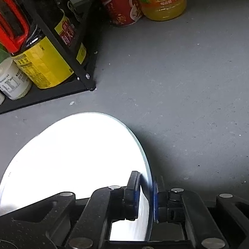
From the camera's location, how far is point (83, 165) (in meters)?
0.20

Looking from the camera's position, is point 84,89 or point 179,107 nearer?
point 179,107

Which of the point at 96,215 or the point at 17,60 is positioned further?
the point at 17,60

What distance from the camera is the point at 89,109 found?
11.51 inches

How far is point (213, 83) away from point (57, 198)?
0.21 m

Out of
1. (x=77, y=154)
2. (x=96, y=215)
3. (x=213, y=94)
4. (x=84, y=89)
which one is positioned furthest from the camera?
(x=84, y=89)

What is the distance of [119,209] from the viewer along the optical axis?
9.8cm

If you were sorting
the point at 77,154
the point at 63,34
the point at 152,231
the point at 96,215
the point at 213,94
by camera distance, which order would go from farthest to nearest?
the point at 63,34 > the point at 213,94 > the point at 77,154 > the point at 152,231 > the point at 96,215

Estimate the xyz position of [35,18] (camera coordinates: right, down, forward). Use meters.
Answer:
(-0.097, -0.111, 0.210)

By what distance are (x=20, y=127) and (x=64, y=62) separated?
5.16 inches

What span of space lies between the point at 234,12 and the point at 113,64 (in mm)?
204

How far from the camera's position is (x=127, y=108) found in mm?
268

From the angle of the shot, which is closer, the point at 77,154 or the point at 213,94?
the point at 77,154

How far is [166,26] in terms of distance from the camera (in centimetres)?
32.3

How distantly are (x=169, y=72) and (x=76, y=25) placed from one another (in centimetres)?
16.6

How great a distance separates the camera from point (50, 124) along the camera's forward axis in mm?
309

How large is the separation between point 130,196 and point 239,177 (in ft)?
0.42

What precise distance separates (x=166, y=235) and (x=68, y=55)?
0.22m

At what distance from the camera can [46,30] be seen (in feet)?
0.74

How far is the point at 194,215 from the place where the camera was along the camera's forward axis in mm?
72

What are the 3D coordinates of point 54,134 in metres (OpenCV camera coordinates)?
(-0.067, 0.009, 0.208)

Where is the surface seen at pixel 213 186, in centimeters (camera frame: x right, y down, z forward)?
(7.8, 5.6, 18.5)

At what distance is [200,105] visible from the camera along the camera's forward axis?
0.23m
